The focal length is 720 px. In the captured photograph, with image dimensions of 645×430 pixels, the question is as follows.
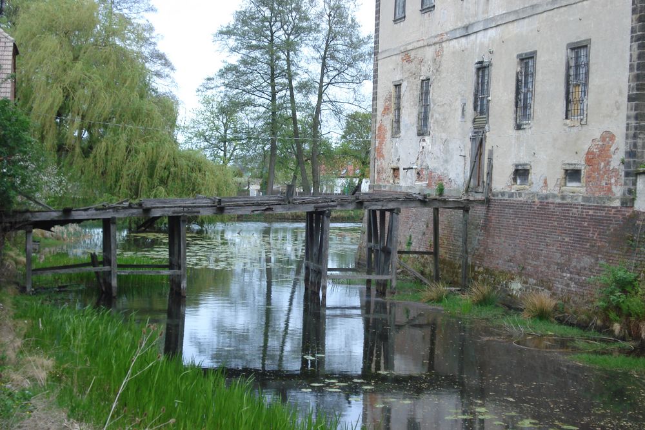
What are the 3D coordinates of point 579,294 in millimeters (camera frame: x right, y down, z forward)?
(5017, 1549, 14102)

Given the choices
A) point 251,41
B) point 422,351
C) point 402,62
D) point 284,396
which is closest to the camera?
point 284,396

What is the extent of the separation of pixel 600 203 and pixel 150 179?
16.8 metres

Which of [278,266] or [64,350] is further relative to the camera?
[278,266]

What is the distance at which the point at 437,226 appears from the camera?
18406 millimetres

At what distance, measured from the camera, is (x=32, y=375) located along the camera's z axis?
744 cm

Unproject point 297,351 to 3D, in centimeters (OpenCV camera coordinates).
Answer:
(-42, 233, 1233)

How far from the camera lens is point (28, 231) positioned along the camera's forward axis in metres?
15.3

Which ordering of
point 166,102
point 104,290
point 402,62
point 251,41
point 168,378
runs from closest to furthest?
point 168,378
point 104,290
point 402,62
point 166,102
point 251,41

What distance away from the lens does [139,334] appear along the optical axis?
10656mm

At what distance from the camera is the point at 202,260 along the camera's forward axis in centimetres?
2423

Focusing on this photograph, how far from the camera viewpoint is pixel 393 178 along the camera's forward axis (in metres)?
22.1

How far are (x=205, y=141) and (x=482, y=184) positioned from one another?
3464cm

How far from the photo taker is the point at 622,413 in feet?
30.1

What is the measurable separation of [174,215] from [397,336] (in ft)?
19.9

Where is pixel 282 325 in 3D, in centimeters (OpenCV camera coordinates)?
(-81, 223, 1458)

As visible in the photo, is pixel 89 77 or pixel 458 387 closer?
pixel 458 387

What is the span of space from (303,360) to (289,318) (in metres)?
3.66

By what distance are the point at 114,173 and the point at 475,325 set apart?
15.0 meters

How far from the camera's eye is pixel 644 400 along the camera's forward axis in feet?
31.9

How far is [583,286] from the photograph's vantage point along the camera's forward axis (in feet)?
46.0

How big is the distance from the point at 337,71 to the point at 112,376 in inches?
1377

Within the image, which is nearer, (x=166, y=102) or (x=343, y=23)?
(x=166, y=102)
